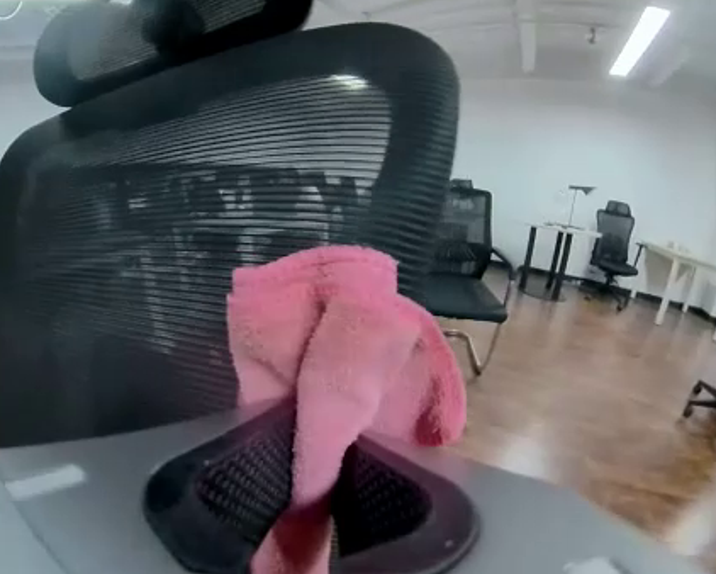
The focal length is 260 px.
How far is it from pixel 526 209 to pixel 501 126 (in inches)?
42.29

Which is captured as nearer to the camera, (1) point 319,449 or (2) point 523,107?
(1) point 319,449

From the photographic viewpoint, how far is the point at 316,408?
0.084 metres

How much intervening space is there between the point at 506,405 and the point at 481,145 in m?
3.103

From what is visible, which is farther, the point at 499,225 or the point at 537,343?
the point at 499,225

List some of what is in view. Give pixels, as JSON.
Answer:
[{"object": "mesh backrest", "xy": [199, 241]}, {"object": "pink cloth", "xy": [333, 357]}]

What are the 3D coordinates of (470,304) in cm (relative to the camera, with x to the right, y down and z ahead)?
(50.7, 8.1, 112.4)

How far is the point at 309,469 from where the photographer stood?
85mm

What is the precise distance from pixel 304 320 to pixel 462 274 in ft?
4.837

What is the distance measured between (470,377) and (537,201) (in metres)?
2.600

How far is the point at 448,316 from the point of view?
106.8cm

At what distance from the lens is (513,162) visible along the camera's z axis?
2.787 meters

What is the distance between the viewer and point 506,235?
3098 mm

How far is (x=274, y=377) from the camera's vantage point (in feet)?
0.317

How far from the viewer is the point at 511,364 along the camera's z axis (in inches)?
56.92

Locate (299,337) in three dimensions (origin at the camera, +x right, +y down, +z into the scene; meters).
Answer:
(-0.022, 0.020, 0.096)

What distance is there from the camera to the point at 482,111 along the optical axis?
9.131ft

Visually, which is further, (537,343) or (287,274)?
(537,343)
